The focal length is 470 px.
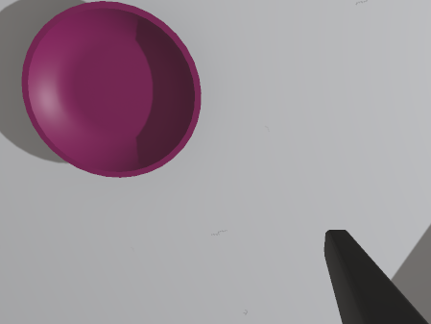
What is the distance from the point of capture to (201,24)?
22.2cm

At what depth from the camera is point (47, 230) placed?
26.7 centimetres

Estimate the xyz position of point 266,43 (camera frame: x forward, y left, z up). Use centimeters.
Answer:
(22.4, -2.5, 5.7)

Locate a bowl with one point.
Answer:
(111,88)

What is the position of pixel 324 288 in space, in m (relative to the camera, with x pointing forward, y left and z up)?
(0.272, -0.063, -0.072)

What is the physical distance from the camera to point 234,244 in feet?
0.867

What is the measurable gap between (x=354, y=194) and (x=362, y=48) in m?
0.077

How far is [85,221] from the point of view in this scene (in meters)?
0.264

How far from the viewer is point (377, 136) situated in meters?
0.238

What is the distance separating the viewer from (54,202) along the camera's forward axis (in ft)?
0.854

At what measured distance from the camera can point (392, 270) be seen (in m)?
0.266

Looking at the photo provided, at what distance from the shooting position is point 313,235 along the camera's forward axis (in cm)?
26.0
